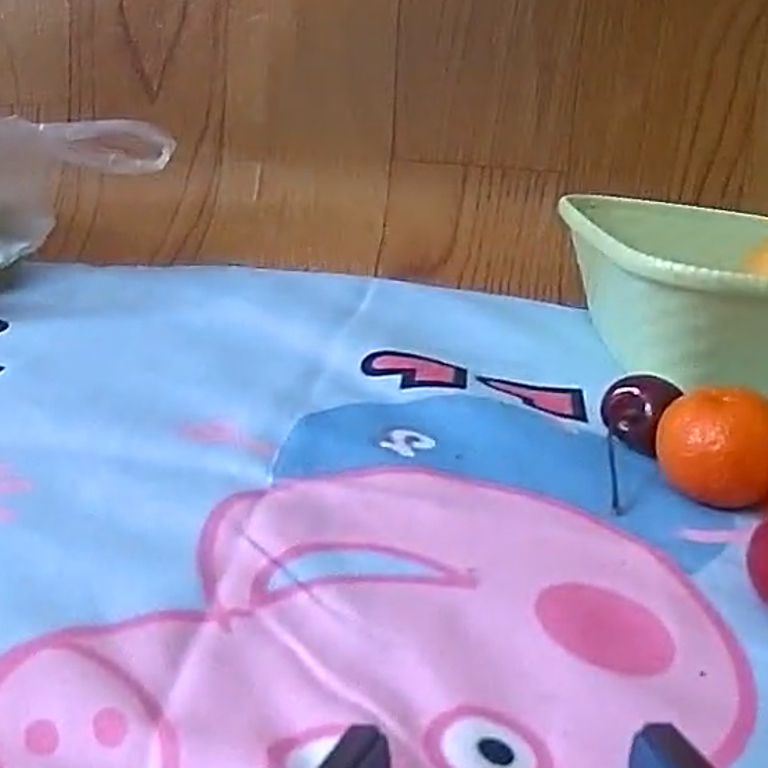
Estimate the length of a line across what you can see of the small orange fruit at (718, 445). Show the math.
True size ≈ 3.4 cm
Endpoints: (693, 500), (744, 390)
Size in the image = √((744 − 693)² + (500 − 390)²) = 121 px
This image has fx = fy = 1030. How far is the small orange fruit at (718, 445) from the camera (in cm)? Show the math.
Depth = focal length × true size / size in the image = 1030 × 3.4 / 121 = 28.9 cm
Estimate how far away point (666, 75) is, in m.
0.467
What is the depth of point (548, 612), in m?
0.232
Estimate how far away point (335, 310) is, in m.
0.409
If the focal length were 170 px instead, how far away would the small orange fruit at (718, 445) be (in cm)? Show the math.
Depth = focal length × true size / size in the image = 170 × 3.4 / 121 = 4.8 cm
